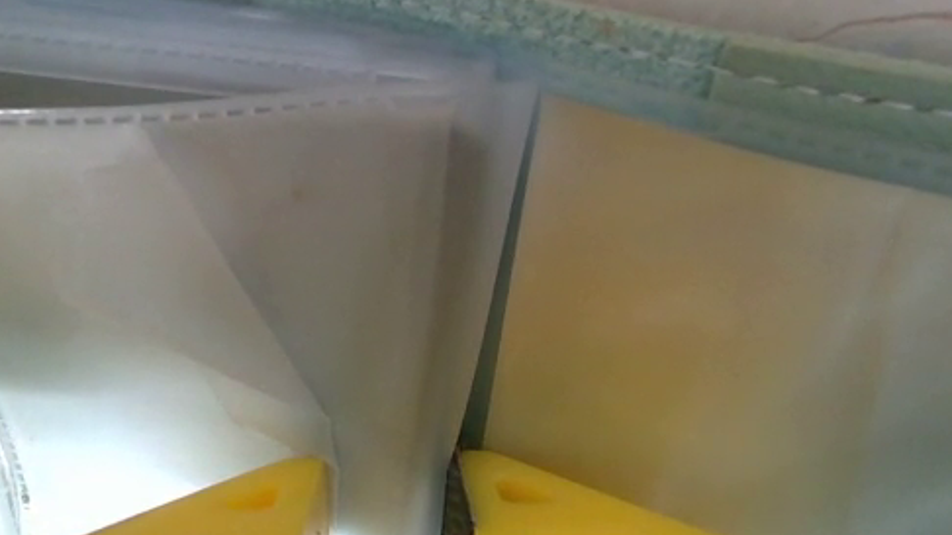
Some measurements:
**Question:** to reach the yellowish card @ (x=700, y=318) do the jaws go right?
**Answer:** yep

